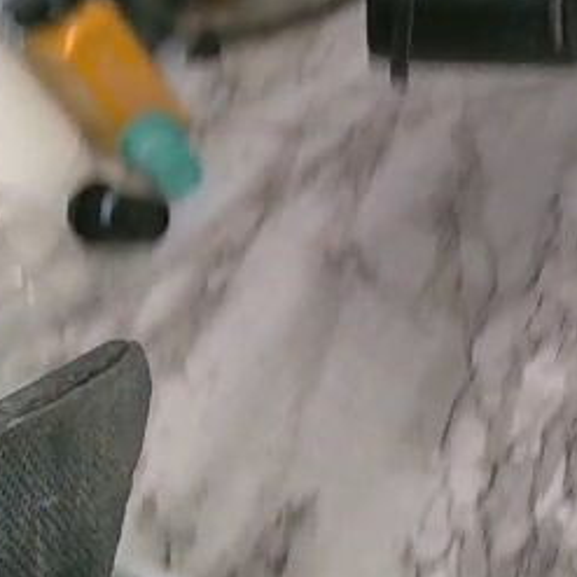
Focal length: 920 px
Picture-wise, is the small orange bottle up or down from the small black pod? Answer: up
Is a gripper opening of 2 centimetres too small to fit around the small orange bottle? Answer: Yes.
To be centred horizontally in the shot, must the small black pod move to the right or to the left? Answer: right
